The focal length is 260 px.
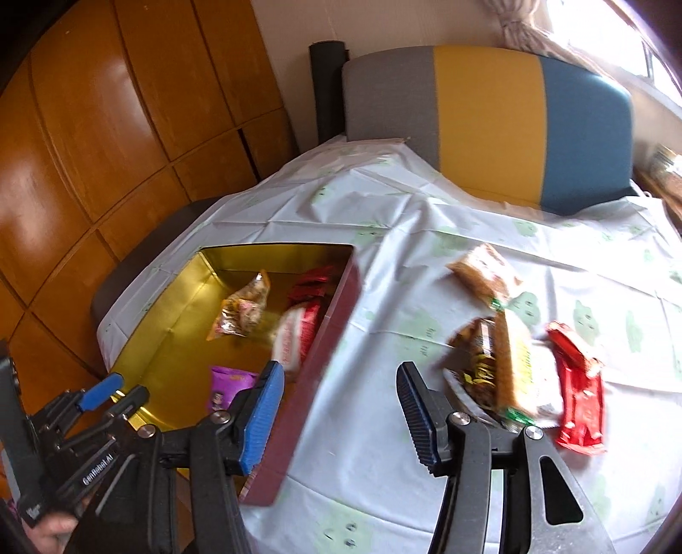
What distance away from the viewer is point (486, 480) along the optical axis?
46 millimetres

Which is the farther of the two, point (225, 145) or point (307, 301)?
point (225, 145)

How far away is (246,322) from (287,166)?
65.8cm

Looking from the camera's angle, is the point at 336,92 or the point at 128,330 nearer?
the point at 128,330

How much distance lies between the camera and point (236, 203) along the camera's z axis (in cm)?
61.5

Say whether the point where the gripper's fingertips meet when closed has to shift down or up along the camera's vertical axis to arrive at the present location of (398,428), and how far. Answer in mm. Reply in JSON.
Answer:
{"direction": "down", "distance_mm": 72}

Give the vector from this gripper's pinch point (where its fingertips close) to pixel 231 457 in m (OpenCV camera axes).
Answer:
(-0.031, 0.008, -0.070)

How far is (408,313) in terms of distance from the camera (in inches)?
10.63

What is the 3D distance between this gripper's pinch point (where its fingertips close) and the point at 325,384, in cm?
12.1

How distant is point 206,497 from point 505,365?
0.196m

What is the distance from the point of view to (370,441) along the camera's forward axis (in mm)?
192

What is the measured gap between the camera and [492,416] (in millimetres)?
160

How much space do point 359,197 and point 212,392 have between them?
1.322 feet

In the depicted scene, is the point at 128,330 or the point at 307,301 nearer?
the point at 307,301

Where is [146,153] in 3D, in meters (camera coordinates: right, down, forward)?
(-0.712, -0.535, 0.662)

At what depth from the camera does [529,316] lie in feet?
0.765

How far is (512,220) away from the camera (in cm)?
33.9

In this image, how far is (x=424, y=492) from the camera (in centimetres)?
15.2

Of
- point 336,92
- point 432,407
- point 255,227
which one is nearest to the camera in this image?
point 432,407

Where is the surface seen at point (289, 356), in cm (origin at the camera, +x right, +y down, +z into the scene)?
(-4.6, 5.5, 23.5)

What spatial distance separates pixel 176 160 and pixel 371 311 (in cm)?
101.0

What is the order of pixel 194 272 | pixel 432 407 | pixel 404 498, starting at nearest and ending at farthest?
pixel 432 407 < pixel 404 498 < pixel 194 272

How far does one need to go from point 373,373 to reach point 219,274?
308mm

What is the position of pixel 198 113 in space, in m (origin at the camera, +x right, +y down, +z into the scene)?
(-0.591, -0.771, 0.780)

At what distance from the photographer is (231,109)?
910mm

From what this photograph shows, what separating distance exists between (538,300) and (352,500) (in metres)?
0.283

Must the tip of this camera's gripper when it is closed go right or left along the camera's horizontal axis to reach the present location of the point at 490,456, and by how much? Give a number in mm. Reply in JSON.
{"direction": "right", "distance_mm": 41}
